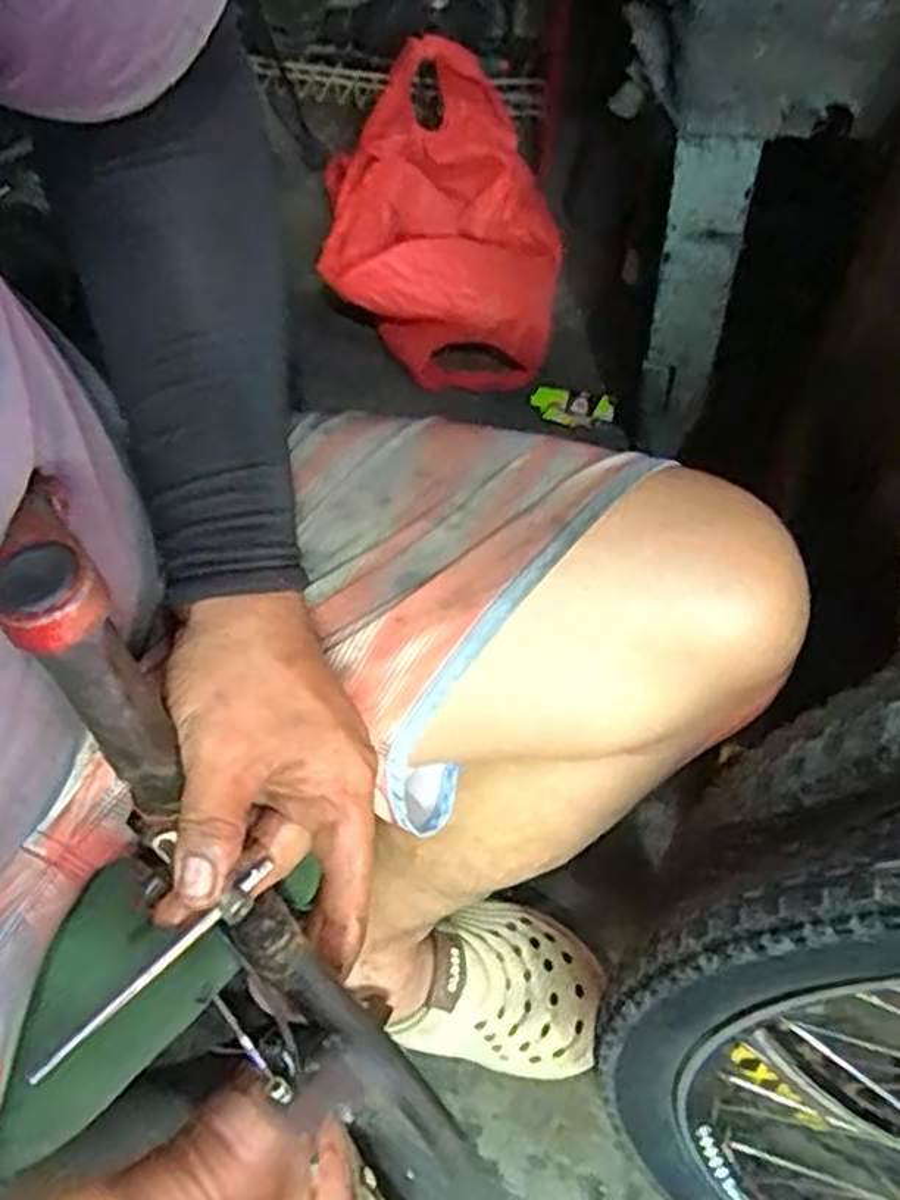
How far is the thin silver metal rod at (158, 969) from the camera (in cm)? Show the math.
Edge pixels: (27, 1079), (268, 862)
Real span ≈ 12.5 cm
Span in the image = √((268 - 27)² + (1079 - 862)²) = 324 px
Focal length ≈ 940 px
Distance from the camera = focal length × real span / span in the image = 940 × 12.5 / 324 = 36.3 cm
